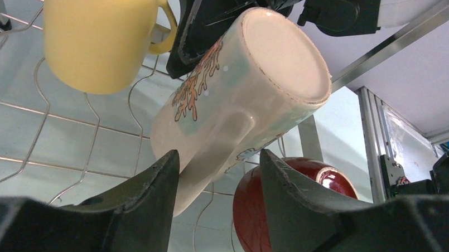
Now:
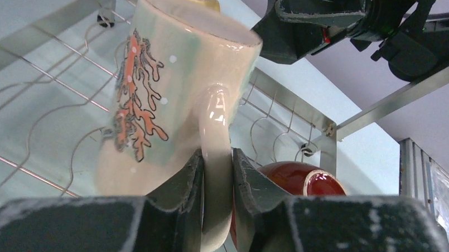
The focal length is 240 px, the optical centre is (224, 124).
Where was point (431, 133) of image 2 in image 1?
[382, 78]
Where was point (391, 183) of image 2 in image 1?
[358, 136]
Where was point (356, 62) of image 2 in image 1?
hidden
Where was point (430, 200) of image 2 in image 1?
[387, 143]
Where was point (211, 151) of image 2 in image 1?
moved
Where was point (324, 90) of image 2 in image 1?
hidden
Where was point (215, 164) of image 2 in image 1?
moved
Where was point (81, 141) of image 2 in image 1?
hidden
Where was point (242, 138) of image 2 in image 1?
hidden
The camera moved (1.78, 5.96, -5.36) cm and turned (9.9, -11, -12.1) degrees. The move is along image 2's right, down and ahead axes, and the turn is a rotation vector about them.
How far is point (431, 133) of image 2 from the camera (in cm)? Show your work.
Same point in image 1: (382, 78)
Lens distortion: small
Without the rotation = (382, 78) rotated by (-9.9, 11, 12.1) degrees = (460, 160)
Shift in x = 460 - 431 = 29 px
Pixels from centre = 460 - 224 = 236 px
Depth = (focal length · move right - pixels from centre · move ahead) / shift = (240 · 1.78 - 236 · (-5.36)) / 29 = (427.2 - (-1264.96)) / 29 = 1692.16 / 29 = 58.4 cm
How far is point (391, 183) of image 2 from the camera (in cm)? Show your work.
Same point in image 1: (358, 136)
Lens distortion: small
Without the rotation = (358, 136) rotated by (-9.9, 11, 12.1) degrees = (422, 222)
Shift in y = 222 - 183 = 39 px
Pixels from centre = 222 - 124 = 98 px
Depth = (focal length · move down - pixels from centre · move ahead) / shift = (240 · 5.96 - 98 · (-5.36)) / 39 = (1430.4 - (-525.28)) / 39 = 1955.68 / 39 = 50.1 cm
